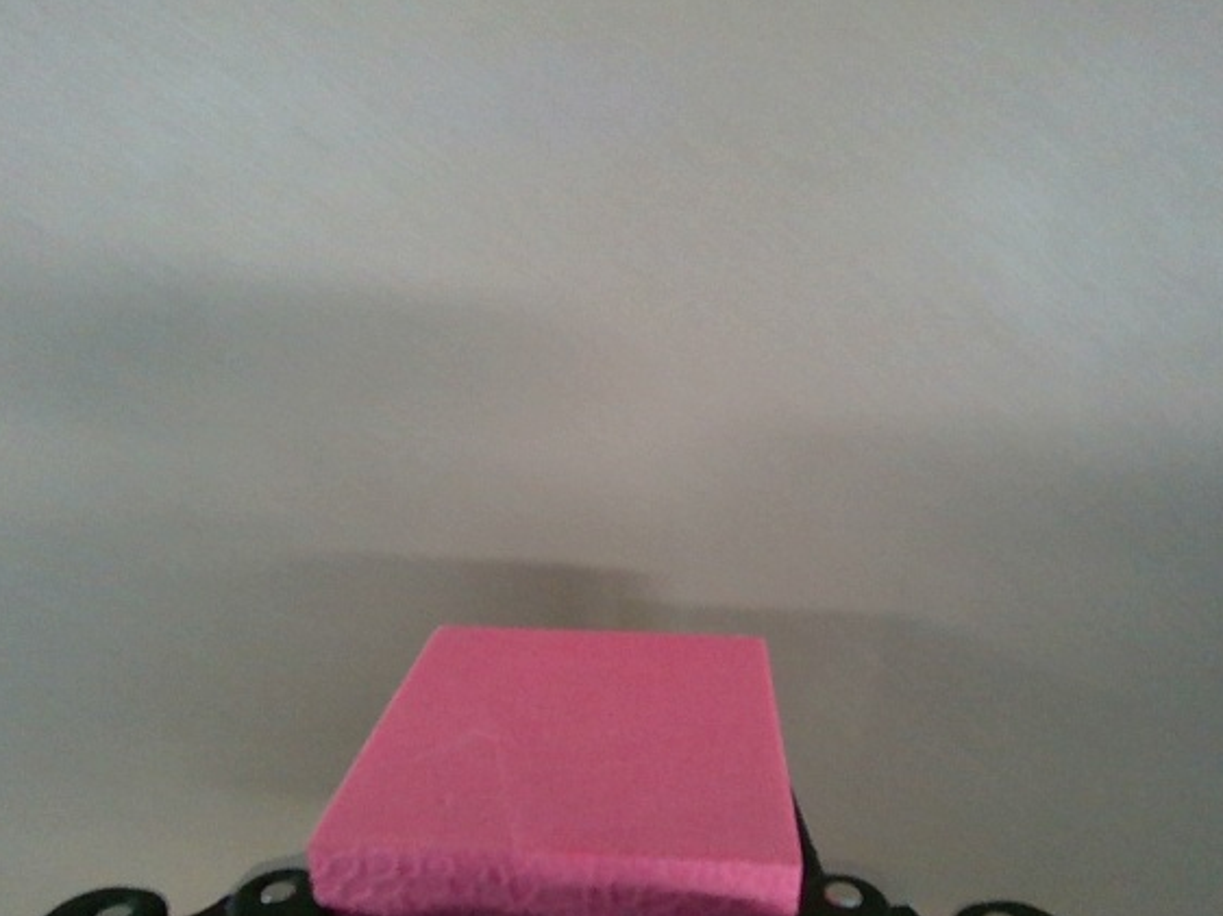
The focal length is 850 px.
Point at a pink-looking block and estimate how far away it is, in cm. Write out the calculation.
Position in the image: (556, 845)
Endpoints: (318, 828), (795, 828)
Span in pixels = 795 - 318 = 477 px
Actual span ≈ 6.1 cm
Depth = focal length · actual span / span in pixels = 850 · 6.1 / 477 = 10.9 cm
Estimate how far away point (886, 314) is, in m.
0.187
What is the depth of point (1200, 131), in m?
0.175
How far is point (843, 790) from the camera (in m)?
0.217
